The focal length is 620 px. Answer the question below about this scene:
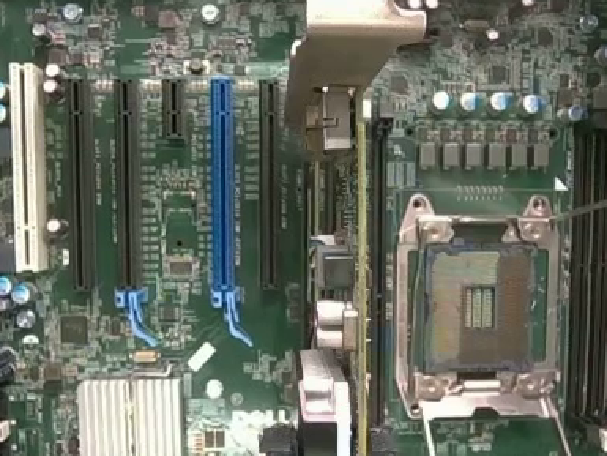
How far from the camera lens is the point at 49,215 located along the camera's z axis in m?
0.27

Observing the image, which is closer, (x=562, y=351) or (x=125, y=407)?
(x=125, y=407)

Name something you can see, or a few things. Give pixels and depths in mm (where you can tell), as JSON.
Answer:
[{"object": "silver metal bracket", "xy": [347, 11]}, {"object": "square silver chip socket", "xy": [481, 300], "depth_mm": 285}]

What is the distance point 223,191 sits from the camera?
0.879ft

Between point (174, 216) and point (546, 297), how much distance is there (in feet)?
0.57

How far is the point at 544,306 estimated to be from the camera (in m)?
0.29

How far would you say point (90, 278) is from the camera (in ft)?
0.88

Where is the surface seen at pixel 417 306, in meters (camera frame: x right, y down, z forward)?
(0.051, 0.036, 0.281)

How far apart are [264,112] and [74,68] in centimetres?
8.4

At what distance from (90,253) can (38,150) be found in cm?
4.8

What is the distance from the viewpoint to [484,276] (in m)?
0.28

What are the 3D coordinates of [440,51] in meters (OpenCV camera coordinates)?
(0.061, -0.079, 0.282)

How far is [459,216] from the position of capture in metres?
0.28

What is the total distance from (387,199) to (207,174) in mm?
81

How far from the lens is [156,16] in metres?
0.27

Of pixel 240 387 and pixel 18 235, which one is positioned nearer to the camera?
pixel 18 235

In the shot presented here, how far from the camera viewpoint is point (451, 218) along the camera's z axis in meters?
0.28
